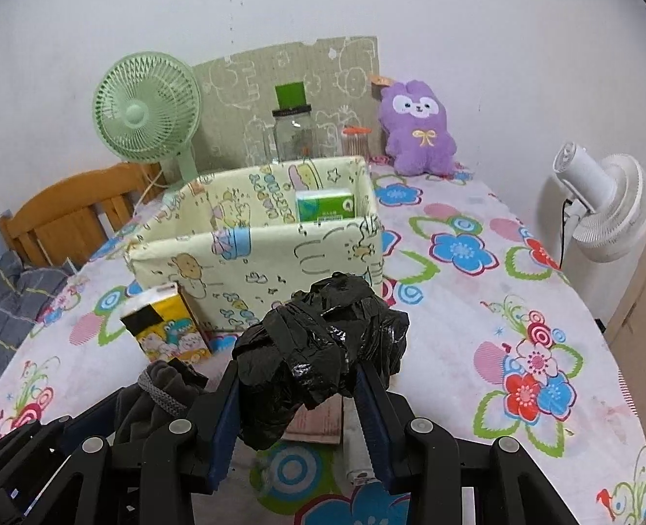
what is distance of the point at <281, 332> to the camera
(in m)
0.105

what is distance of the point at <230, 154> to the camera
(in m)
0.663

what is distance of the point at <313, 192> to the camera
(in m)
0.270

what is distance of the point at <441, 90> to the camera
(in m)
0.550

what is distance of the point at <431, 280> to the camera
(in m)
0.276

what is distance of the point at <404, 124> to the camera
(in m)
0.500

